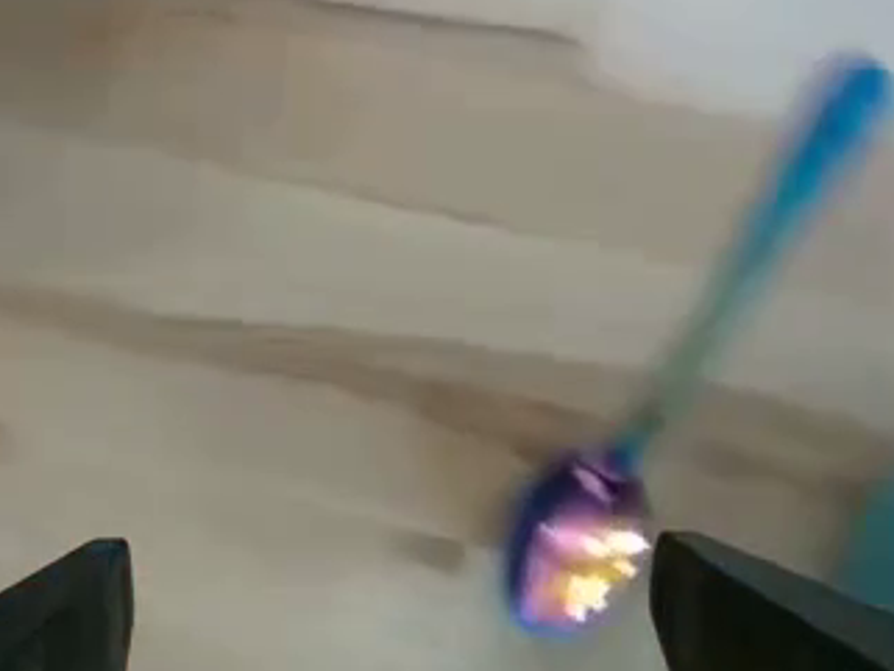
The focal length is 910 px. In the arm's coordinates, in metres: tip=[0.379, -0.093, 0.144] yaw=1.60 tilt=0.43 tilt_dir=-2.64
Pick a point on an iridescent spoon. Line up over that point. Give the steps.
Iridescent spoon: pixel (577, 541)
Spot straight below the gripper: (477, 504)
Gap right in the image ≈ 0.027 m
Gap up in the image ≈ -0.009 m
Image right, in the arm's axes = (cos(yaw), sin(yaw)) = (cos(1.60), sin(1.60)) = (-0.029, 1.000)
Image up, in the arm's axes = (-sin(yaw), cos(yaw)) = (-1.000, -0.029)
Move = gap right · image right + gap up · image up = 0.027 · (-0.029, 1.000) + (-0.009) · (-1.000, -0.029) = (0.008, 0.027) m
New position = tip + move = (0.379, -0.093) + (0.008, 0.027) = (0.387, -0.066) m
Distance to move = √(0.008² + 0.027²) = 0.028 m
Already lined up (within 0.02 m)? 0.028 ≥ 0.02, so no
